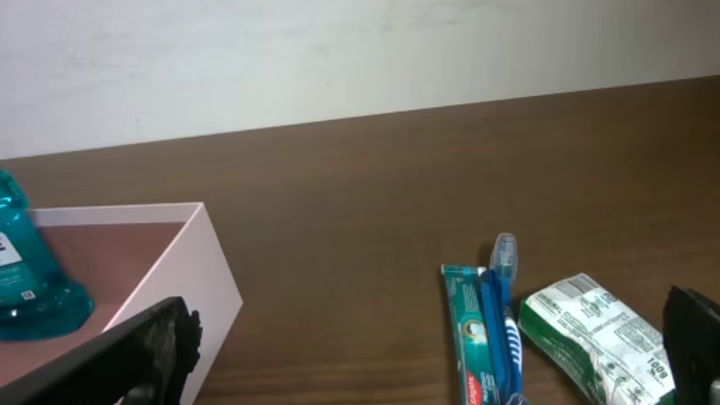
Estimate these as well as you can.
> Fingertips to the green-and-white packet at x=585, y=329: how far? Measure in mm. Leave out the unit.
198
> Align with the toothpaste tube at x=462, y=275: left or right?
right
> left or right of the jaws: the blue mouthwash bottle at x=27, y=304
left
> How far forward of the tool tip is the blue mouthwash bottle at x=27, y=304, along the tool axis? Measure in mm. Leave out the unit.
166
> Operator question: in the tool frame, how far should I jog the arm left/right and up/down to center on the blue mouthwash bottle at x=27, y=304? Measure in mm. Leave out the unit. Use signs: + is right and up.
(-264, -151)
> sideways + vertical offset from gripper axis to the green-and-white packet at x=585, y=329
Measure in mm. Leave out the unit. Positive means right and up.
(97, -124)
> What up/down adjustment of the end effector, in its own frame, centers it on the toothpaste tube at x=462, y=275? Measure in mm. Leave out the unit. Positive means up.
-144
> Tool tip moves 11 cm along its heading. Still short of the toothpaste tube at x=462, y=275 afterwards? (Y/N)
Y
